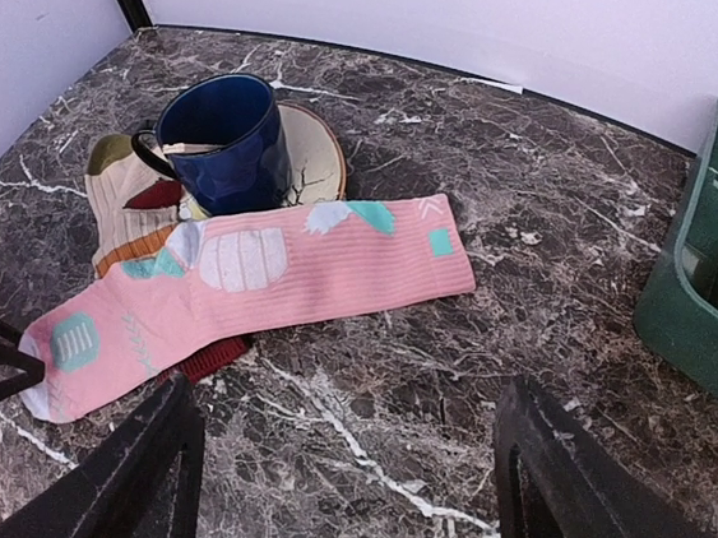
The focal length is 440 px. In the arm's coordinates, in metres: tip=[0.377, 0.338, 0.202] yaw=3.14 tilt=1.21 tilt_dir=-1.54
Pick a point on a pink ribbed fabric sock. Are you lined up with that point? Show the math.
Pink ribbed fabric sock: pixel (230, 276)
Spot straight below the gripper: (379, 477)
Offset right in the picture ≈ -0.091 m
Offset up in the picture ≈ 0.120 m
Picture right, in the arm's axes = (cos(yaw), sin(yaw)) = (cos(3.14), sin(3.14)) = (-1.000, 0.002)
Picture up, in the arm's axes = (-sin(yaw), cos(yaw)) = (-0.002, -1.000)
Move = offset right * picture right + offset up * picture up = -0.091 * (-1.000, 0.002) + 0.120 * (-0.002, -1.000) = (0.091, -0.120) m
New position = tip + move = (0.377, 0.338) + (0.091, -0.120) = (0.468, 0.218) m
Length of the move = sqrt(0.091^2 + (-0.120)^2) = 0.151 m
Lined up (within 0.02 m)? 0.151 >= 0.02, so no
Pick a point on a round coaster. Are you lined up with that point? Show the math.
Round coaster: pixel (314, 151)
Spot straight below the gripper: (379, 477)
Offset right in the picture ≈ -0.045 m
Offset up in the picture ≈ 0.247 m
Picture right, in the arm's axes = (cos(yaw), sin(yaw)) = (cos(3.14), sin(3.14)) = (-1.000, 0.002)
Picture up, in the arm's axes = (-sin(yaw), cos(yaw)) = (-0.002, -1.000)
Move = offset right * picture right + offset up * picture up = -0.045 * (-1.000, 0.002) + 0.247 * (-0.002, -1.000) = (0.045, -0.247) m
New position = tip + move = (0.377, 0.338) + (0.045, -0.247) = (0.422, 0.091) m
Length of the move = sqrt(0.045^2 + (-0.247)^2) = 0.251 m
Lined up (within 0.02 m)? 0.251 >= 0.02, so no
